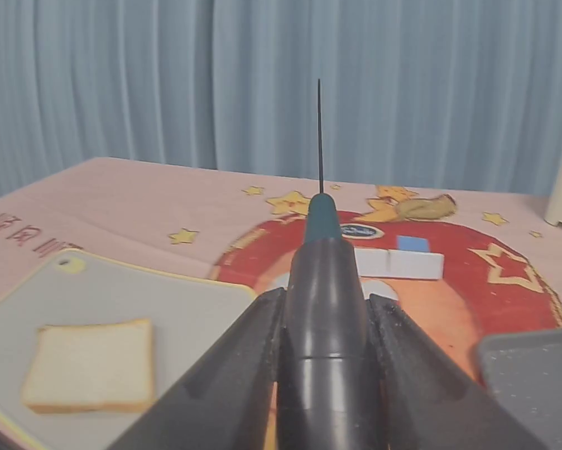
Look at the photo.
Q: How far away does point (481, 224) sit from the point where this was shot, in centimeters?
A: 35.0 centimeters
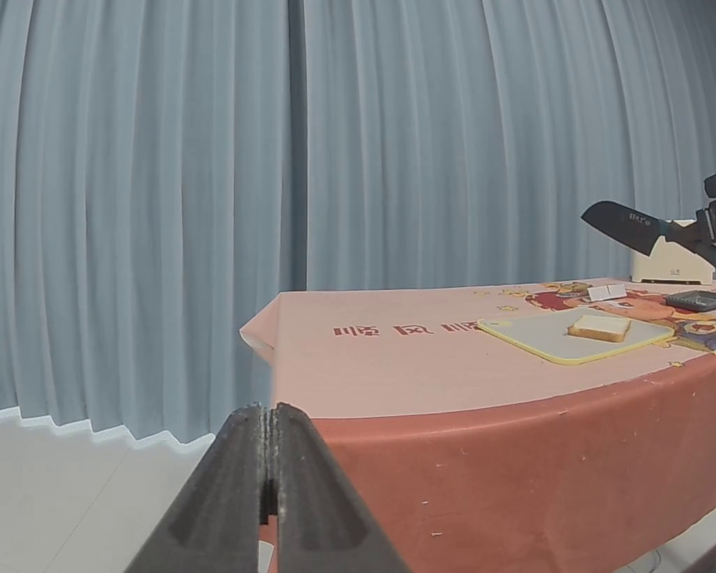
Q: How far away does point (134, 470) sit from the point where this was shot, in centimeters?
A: 110.5 centimeters
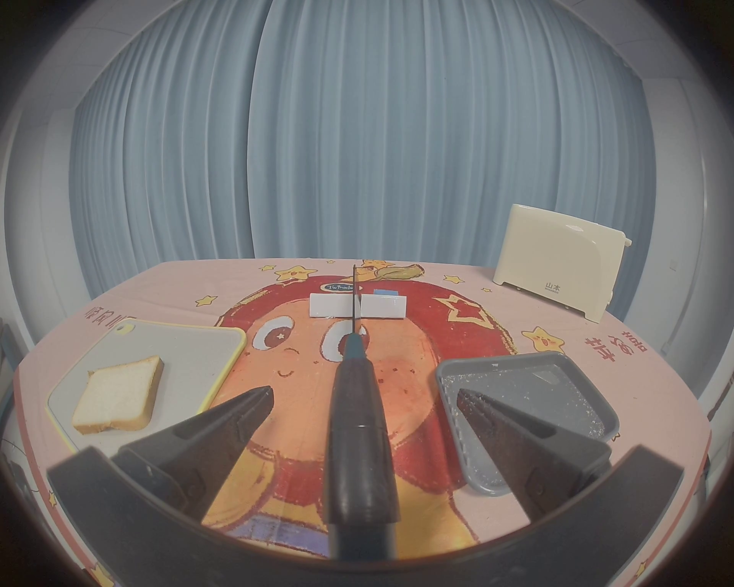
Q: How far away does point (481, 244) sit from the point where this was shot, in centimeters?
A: 93.8 centimeters
